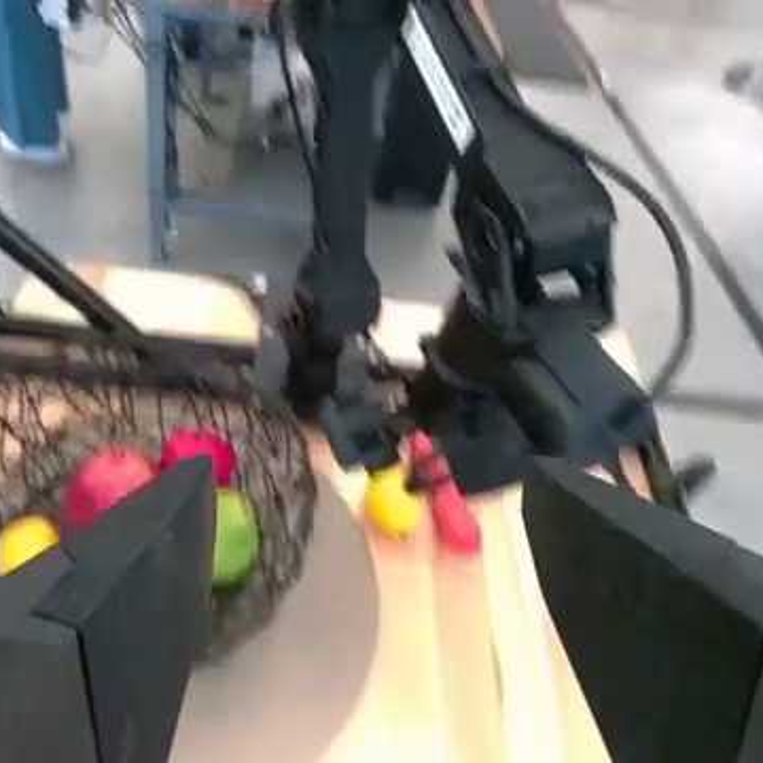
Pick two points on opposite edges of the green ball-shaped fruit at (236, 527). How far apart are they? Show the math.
Real size ≈ 7.8 cm
Endpoints: (234, 582), (239, 491)
Apparent size = √((239 - 234)² + (582 - 491)²) = 91 px
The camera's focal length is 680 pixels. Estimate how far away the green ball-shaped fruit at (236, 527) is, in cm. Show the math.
Depth = focal length · real size / apparent size = 680 · 7.8 / 91 = 58.3 cm
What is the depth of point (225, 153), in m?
2.311
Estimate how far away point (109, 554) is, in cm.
7.2
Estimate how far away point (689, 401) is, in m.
2.097
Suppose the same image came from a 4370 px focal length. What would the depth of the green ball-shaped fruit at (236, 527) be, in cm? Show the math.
Depth = focal length · real size / apparent size = 4370 · 7.8 / 91 = 374.6 cm
